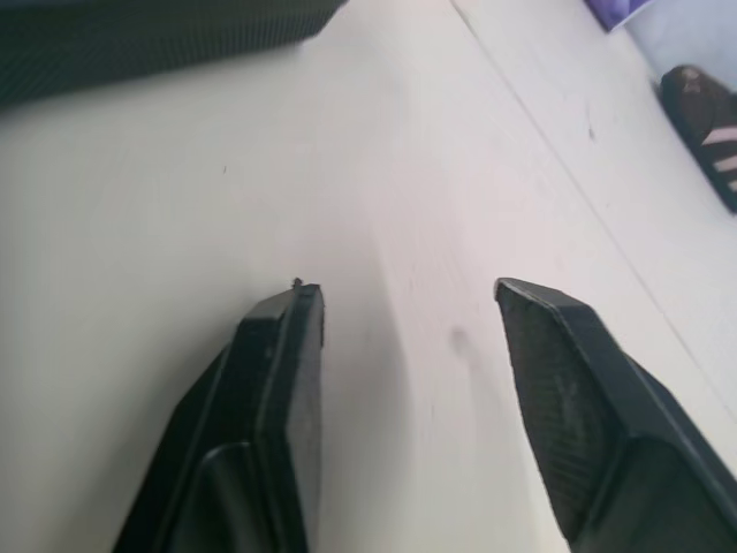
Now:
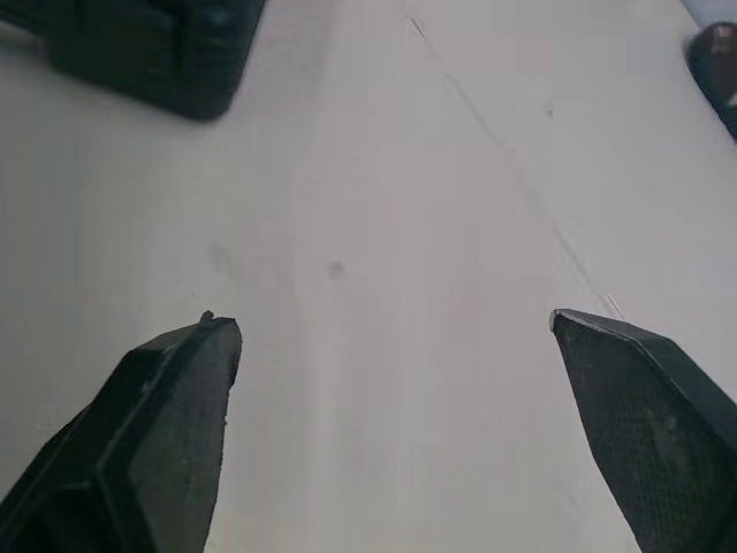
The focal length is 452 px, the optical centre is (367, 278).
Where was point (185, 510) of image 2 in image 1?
on the gripper
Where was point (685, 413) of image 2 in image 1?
on the gripper
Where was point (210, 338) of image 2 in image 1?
on the gripper
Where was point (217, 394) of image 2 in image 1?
on the gripper
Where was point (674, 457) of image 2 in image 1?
on the gripper
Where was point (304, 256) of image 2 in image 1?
[406, 483]
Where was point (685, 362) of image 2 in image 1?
on the gripper
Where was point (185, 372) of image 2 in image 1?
on the gripper
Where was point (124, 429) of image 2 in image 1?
on the gripper
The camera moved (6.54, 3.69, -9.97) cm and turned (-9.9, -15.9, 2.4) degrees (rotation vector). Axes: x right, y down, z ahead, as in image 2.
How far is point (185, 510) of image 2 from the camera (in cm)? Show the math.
In image 1: it moves with the camera, so can't triangulate
Depth ≈ 6.7 cm
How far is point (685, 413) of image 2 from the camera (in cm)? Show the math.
In image 1: it moves with the camera, so can't triangulate
Depth ≈ 6.0 cm
